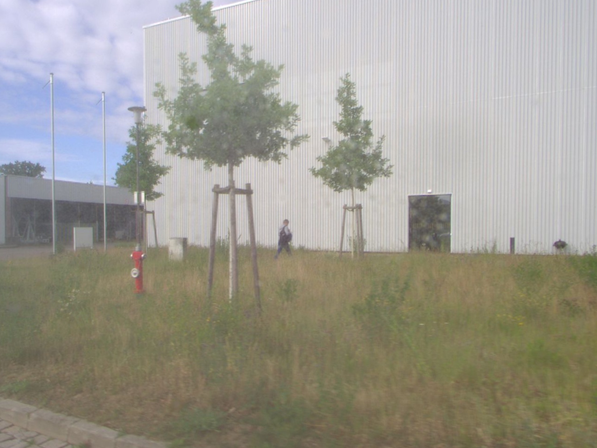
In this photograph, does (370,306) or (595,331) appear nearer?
(595,331)

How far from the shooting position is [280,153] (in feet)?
26.3

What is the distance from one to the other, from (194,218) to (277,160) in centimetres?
2180

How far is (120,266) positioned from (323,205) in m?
13.6

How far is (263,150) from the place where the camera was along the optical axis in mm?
7862

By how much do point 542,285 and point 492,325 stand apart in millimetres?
3853

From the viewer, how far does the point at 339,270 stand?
40.4ft

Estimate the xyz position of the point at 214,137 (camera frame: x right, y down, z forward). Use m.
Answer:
(-1.36, -1.33, 7.26)

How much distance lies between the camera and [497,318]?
6.62 metres

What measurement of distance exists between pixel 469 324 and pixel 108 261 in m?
13.3

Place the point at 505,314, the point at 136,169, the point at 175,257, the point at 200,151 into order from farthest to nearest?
the point at 136,169 → the point at 175,257 → the point at 200,151 → the point at 505,314

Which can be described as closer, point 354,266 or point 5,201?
point 354,266

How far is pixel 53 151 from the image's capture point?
19563 mm

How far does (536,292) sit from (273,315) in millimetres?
4642

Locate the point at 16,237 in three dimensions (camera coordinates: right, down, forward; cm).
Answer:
(-2283, 98, 3465)

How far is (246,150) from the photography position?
7.91m

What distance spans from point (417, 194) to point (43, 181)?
1254 inches

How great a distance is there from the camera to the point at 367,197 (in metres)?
25.0

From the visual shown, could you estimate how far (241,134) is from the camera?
263 inches

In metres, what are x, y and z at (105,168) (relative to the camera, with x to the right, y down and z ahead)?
(-9.93, -2.76, 22.59)

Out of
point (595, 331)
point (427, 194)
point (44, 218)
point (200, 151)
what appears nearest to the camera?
point (595, 331)

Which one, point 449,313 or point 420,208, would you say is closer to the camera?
point 449,313

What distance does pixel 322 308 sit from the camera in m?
7.40
